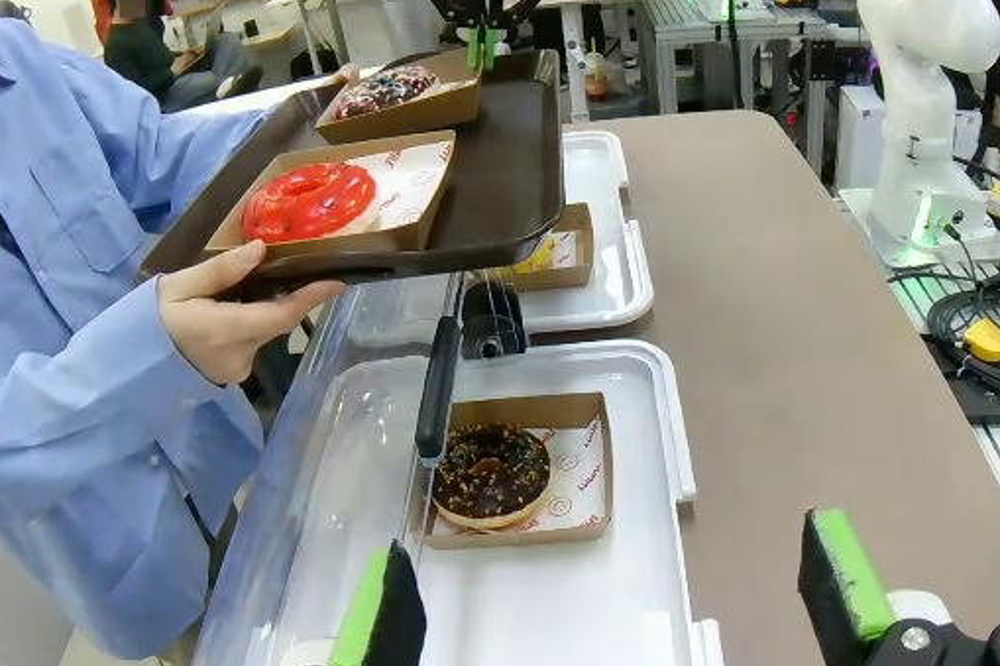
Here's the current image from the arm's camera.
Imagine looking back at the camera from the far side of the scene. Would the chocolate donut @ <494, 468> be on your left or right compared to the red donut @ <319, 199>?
Left
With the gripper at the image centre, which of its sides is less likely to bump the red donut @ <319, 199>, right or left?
Right
